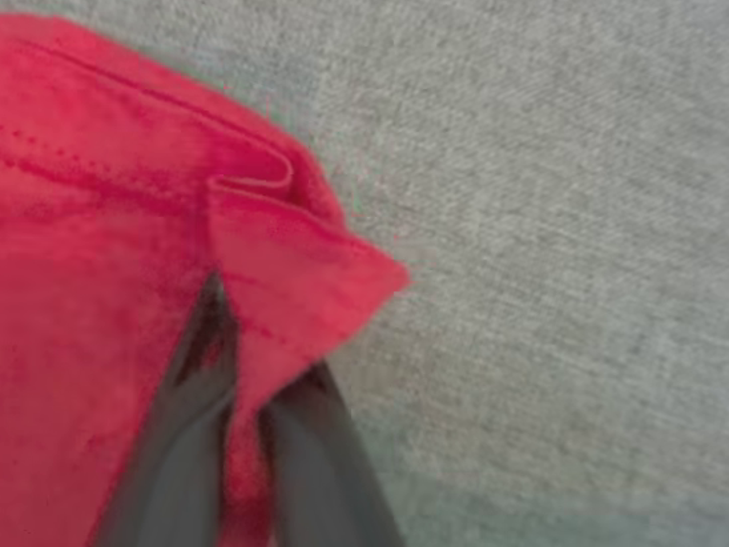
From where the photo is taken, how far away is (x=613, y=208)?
138 mm

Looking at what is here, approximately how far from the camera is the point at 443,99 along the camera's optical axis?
13.2 cm

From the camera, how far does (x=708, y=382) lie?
0.139 metres

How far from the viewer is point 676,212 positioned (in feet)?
0.461

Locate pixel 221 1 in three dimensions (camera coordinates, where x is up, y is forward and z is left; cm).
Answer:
(5.4, 12.5, 2.8)

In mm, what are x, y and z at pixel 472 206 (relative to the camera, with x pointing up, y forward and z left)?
(13, 132, -20)

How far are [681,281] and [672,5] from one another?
0.056 m

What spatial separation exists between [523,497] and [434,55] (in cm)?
8.5

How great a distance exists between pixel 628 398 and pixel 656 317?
16mm

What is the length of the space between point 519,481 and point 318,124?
2.99 inches

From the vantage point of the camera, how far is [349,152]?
12.7cm

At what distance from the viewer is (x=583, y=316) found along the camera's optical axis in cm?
13.5

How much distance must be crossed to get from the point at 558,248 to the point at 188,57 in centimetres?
8.0

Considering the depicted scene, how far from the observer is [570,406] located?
13.3 centimetres

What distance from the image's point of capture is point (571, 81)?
13.8 cm

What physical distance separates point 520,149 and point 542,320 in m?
0.033

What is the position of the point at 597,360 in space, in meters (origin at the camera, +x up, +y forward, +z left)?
(-0.016, 0.135, -0.042)

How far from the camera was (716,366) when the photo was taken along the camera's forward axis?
0.459ft
